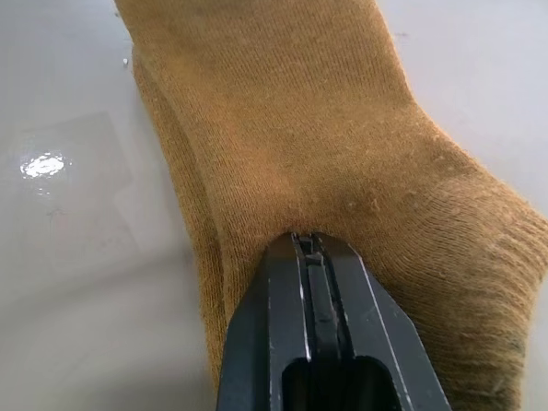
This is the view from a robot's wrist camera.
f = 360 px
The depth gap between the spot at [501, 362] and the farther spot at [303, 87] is 4.4 cm.
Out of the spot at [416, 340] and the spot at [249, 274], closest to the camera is the spot at [416, 340].
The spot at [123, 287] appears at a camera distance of 9.6 cm.
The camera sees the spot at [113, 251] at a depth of 10.1 cm.
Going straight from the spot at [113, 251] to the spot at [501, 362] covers 9.6 cm.
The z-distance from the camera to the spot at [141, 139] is 11.8 cm.
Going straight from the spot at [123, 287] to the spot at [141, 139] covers 4.9 cm.
